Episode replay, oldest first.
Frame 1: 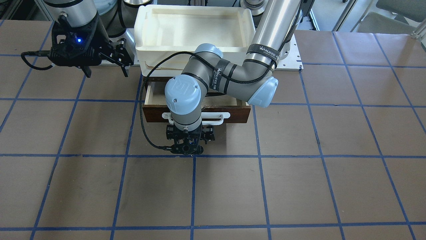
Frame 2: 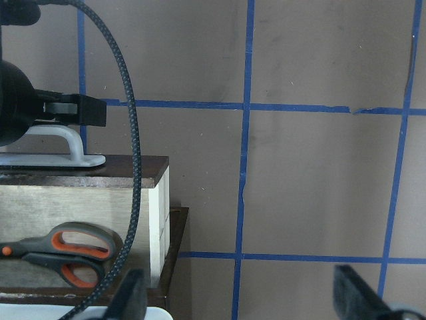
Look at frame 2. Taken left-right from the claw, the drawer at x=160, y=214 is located three inches to the left.
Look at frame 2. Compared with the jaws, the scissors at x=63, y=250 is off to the left.
